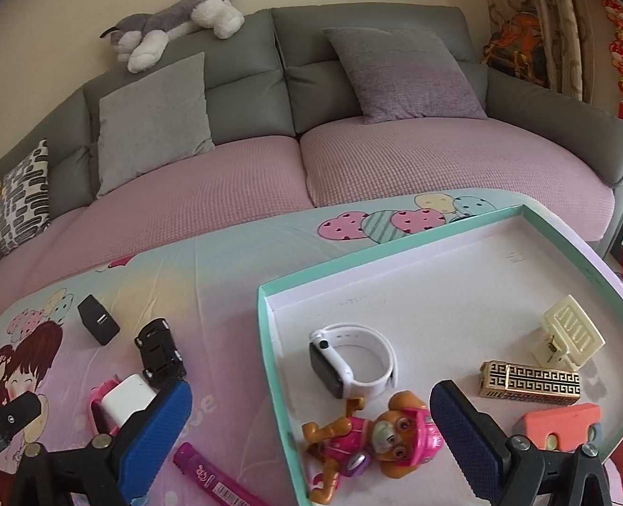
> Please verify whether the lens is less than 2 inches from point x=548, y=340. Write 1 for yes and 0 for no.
0
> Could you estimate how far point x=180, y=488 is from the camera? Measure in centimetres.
I'd say 12.9 centimetres.
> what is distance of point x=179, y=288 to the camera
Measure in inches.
Roughly 11.4 inches.
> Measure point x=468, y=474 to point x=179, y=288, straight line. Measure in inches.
Somewhere around 11.9 inches.
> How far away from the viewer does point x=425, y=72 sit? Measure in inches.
About 26.4 inches from the camera.
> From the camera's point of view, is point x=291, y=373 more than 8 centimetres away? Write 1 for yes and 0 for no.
1
